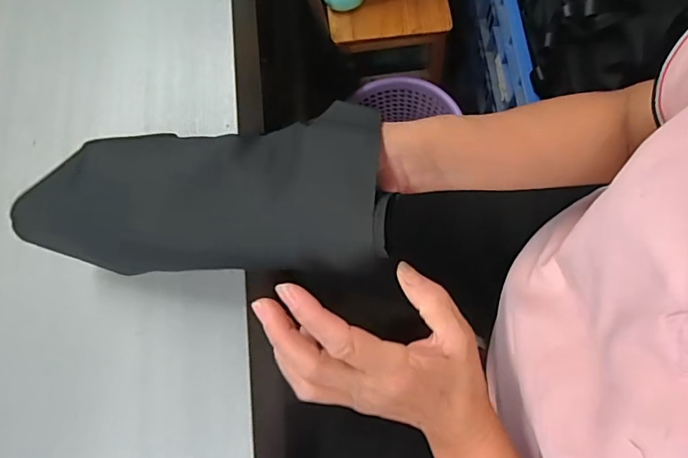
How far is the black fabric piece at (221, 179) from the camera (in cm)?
37.0
